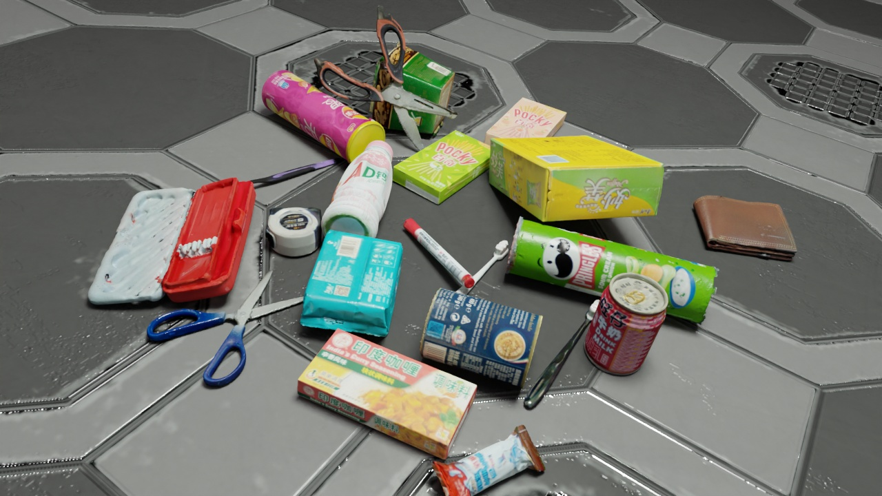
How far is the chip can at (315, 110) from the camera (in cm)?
95.3
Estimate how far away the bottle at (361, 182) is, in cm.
82.6
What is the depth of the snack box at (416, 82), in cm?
100.5
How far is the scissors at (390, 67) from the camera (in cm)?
93.7
